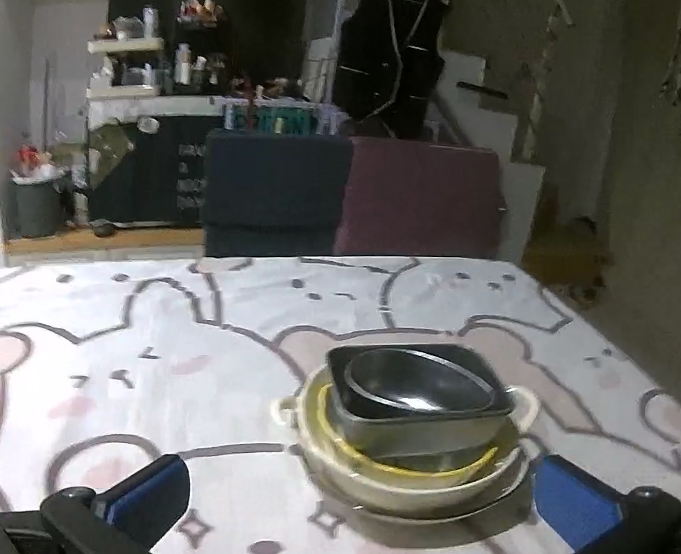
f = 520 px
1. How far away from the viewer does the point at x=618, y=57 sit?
around 2.73 metres
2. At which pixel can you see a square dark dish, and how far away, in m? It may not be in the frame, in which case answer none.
x=420, y=423, 0.36 metres
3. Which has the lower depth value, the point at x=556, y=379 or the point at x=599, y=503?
the point at x=599, y=503
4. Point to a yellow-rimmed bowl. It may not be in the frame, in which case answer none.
x=434, y=463
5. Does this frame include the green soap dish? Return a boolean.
false
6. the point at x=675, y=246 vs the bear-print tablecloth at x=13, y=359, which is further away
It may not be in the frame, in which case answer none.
the point at x=675, y=246
